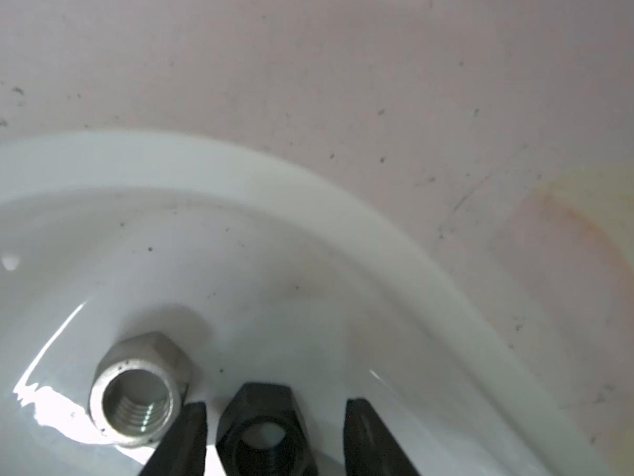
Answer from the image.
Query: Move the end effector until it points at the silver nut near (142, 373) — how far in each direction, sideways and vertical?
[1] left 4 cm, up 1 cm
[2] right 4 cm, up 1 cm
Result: [1]
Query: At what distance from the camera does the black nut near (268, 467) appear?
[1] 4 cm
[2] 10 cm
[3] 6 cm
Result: [2]
